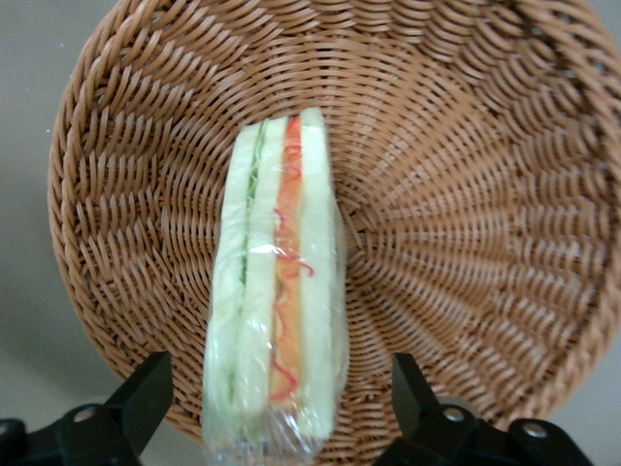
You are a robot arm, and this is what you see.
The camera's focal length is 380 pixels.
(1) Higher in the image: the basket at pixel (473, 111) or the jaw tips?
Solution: the basket at pixel (473, 111)
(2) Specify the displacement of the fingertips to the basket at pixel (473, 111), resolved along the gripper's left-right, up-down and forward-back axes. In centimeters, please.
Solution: 9.8 right; 11.2 up; 5.5 forward
